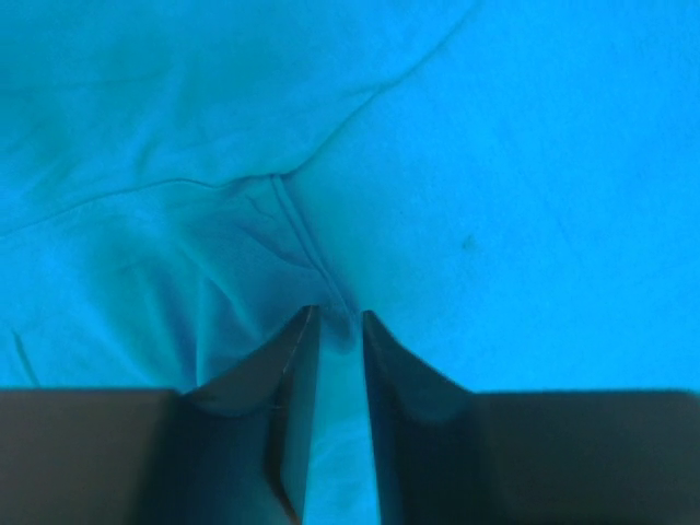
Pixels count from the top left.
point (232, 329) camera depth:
0.158 metres
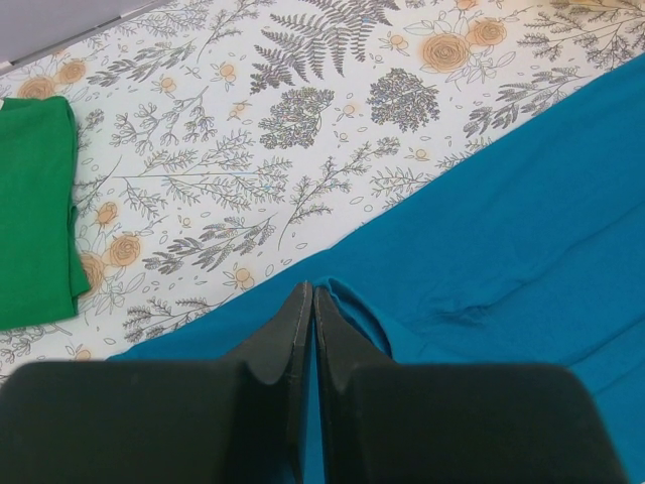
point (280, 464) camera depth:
0.062 metres
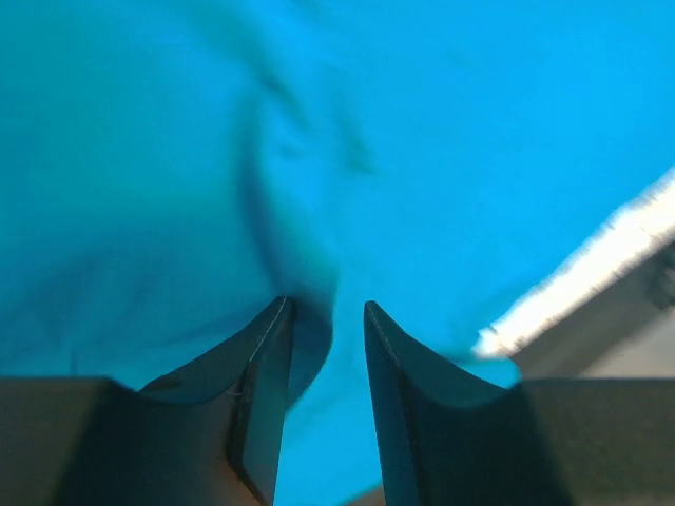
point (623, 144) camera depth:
0.262 metres
